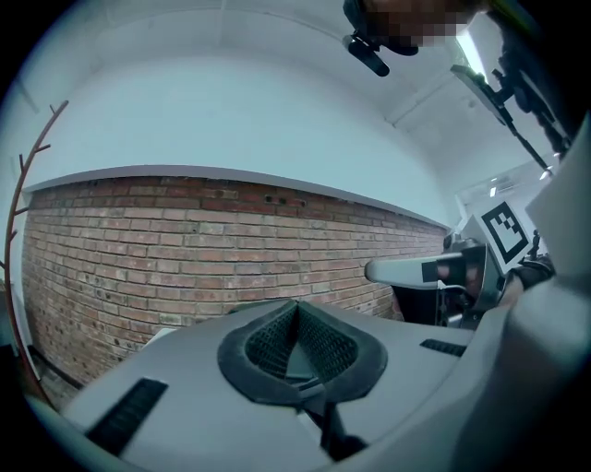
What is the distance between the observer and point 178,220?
526 mm

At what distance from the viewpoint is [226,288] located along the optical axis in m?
0.557

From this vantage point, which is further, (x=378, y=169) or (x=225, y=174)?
(x=378, y=169)

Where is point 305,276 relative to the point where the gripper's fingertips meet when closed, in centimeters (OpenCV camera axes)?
(3.8, 16.7, 59.9)

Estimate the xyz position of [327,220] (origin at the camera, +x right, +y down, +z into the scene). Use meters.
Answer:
(0.187, -0.080, 0.829)

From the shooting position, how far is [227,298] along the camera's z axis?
0.549 meters

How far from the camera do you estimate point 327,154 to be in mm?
761

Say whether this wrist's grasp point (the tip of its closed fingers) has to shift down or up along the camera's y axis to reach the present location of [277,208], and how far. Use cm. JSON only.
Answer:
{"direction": "up", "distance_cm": 18.6}

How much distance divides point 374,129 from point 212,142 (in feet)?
4.994

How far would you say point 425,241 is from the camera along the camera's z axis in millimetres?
1389

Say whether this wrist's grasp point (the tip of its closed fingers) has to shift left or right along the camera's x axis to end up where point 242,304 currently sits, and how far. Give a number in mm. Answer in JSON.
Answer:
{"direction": "left", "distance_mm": 251}

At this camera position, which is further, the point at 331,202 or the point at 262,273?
the point at 331,202

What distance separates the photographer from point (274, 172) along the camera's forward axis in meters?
0.599

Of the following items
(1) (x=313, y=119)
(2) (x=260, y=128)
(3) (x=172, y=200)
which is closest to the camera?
(3) (x=172, y=200)

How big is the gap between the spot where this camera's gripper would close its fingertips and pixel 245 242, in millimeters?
573

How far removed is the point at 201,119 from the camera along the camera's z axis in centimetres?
50.2

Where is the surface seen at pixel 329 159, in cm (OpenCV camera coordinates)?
(19.3, -43.9, 75.7)

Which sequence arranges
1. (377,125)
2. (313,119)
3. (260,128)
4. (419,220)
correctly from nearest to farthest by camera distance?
(260,128) < (313,119) < (377,125) < (419,220)

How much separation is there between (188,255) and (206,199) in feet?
0.898

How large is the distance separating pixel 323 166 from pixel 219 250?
688 mm

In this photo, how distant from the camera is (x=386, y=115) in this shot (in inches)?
54.59

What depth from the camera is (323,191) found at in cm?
75.5

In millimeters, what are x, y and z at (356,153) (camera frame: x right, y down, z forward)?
(442, -591, 892)

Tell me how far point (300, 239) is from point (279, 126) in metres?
0.646

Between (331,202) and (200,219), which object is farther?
(331,202)

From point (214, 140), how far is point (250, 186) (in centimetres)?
28.4

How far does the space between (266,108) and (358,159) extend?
2.298ft
